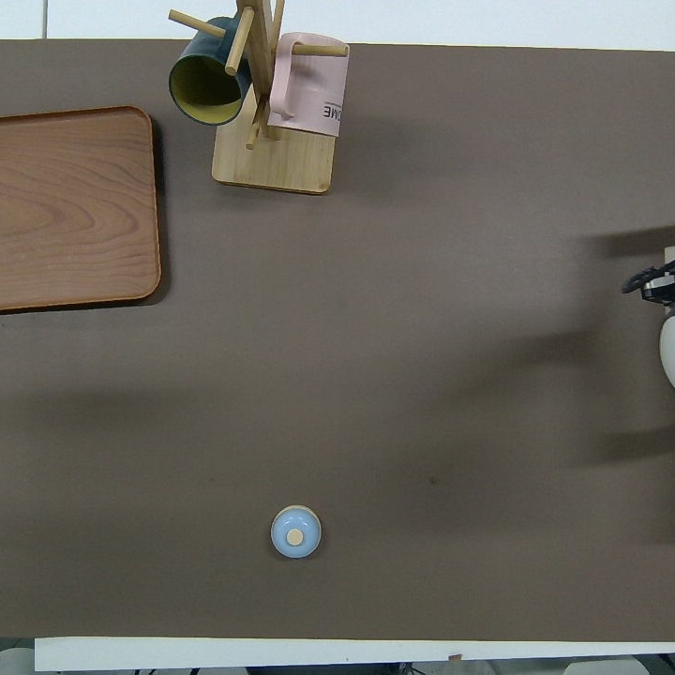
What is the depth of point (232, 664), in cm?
81.4
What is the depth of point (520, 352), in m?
0.85
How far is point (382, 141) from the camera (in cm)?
87.9
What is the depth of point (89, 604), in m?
0.82
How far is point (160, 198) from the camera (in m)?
0.87
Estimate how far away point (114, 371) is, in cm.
84.9
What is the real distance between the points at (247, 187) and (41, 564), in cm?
55.8
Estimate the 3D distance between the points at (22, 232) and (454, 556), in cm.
70.9
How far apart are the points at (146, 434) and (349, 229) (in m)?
0.38
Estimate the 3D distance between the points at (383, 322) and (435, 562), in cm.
31.9
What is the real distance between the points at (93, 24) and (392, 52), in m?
0.41
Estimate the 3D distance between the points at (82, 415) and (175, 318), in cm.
17.5
